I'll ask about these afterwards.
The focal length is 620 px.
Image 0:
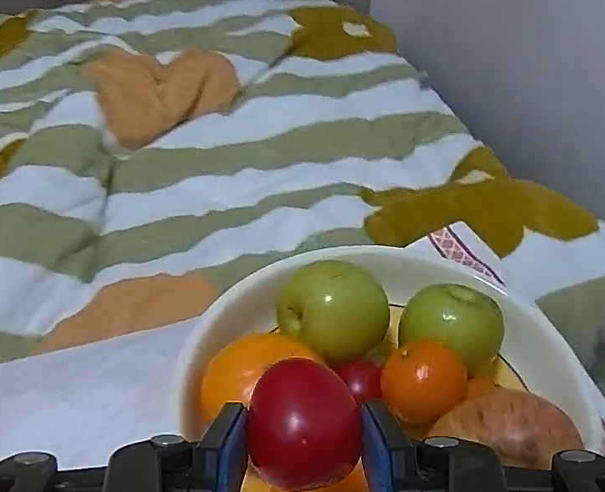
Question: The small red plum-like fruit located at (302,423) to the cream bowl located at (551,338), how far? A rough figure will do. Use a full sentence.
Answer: The small red plum-like fruit located at (302,423) and the cream bowl located at (551,338) are 0.21m apart.

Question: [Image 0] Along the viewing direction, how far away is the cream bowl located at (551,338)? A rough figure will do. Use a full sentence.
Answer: The camera sees the cream bowl located at (551,338) at a depth of 0.30m.

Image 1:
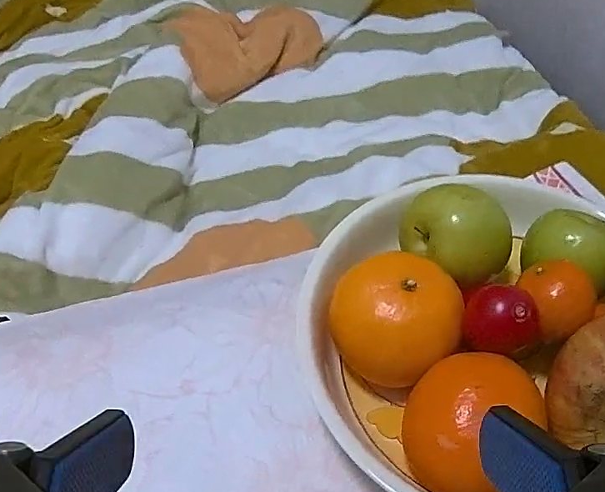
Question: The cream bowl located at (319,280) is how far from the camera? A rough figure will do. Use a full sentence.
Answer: Relative to the camera, the cream bowl located at (319,280) sits at a depth of 0.28m.

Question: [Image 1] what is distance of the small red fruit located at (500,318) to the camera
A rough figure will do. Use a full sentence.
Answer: The depth of the small red fruit located at (500,318) is 0.24m.

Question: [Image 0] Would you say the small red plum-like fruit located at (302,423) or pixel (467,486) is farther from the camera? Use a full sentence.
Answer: Between the small red plum-like fruit located at (302,423) and pixel (467,486), the object deeper in the scene is the small red plum-like fruit located at (302,423).

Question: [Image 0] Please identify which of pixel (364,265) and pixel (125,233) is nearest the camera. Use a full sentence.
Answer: Of pixel (364,265) and pixel (125,233), the one in front from the camera's view is pixel (364,265).

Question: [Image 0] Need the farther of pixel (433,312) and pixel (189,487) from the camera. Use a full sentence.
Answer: For pixel (433,312) versus pixel (189,487), the deeper object is pixel (433,312).

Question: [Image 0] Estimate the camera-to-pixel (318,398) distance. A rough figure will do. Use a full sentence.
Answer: Pixel (318,398) is at a depth of 0.14m.

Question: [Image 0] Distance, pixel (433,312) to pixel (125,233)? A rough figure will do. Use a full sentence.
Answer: Pixel (433,312) and pixel (125,233) are 0.46m apart.

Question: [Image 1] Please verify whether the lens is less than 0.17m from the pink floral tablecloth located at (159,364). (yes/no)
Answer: no

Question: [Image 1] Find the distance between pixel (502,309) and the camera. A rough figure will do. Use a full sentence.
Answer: In camera coordinates, pixel (502,309) has a depth of 0.24m.

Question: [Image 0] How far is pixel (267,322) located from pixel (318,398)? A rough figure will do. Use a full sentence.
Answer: The vector from pixel (267,322) to pixel (318,398) has a length of 0.18m.

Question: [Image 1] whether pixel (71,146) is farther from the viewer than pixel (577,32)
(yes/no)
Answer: no

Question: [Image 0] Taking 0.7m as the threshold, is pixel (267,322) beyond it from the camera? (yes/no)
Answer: no

